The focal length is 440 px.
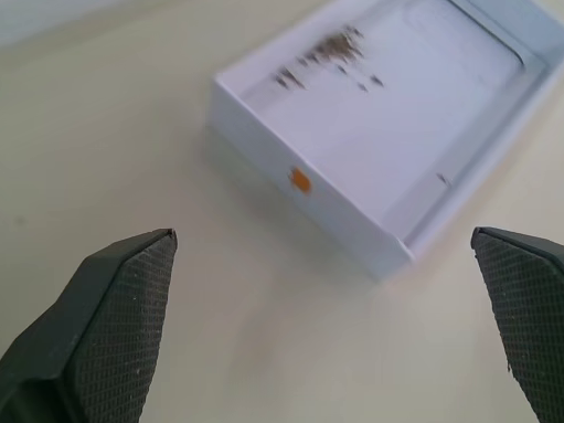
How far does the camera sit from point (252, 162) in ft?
0.629

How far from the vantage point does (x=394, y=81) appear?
235mm

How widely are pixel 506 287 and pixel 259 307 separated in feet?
0.315

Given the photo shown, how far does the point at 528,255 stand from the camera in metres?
0.078

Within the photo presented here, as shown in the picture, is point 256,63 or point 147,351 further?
point 256,63

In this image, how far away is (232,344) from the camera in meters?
0.154

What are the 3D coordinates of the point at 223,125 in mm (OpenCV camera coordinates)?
(-25, -37, 189)

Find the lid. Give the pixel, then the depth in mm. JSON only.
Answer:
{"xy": [392, 103], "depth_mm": 227}

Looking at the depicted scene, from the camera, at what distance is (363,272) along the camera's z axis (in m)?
0.183

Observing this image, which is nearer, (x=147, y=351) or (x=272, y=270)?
(x=147, y=351)

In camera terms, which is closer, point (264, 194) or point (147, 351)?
point (147, 351)

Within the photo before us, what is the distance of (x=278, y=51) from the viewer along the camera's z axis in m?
0.203

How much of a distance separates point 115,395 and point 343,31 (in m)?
0.226

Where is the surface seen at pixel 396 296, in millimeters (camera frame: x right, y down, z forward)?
(48, 36, 181)

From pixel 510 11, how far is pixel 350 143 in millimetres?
150

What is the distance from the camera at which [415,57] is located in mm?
249

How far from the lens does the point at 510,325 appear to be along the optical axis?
3.39 inches

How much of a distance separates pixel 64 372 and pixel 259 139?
134 mm
